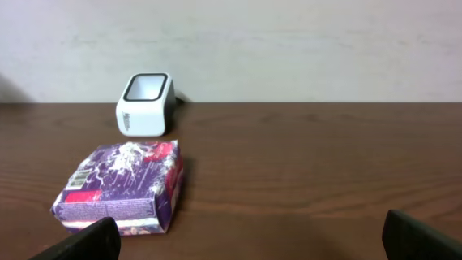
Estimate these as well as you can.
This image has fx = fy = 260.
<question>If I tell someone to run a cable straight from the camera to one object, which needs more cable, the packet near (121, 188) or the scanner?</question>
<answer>The scanner</answer>
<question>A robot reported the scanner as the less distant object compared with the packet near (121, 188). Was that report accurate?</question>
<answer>No</answer>
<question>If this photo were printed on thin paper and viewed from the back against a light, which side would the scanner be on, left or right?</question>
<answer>Right</answer>
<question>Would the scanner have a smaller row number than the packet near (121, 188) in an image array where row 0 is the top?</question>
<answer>Yes</answer>
